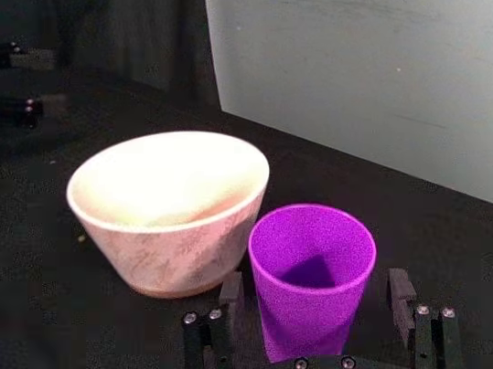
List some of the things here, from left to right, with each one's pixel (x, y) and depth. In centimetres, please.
1. white bowl: [174, 214]; 31.2 cm
2. purple cup: [313, 265]; 22.0 cm

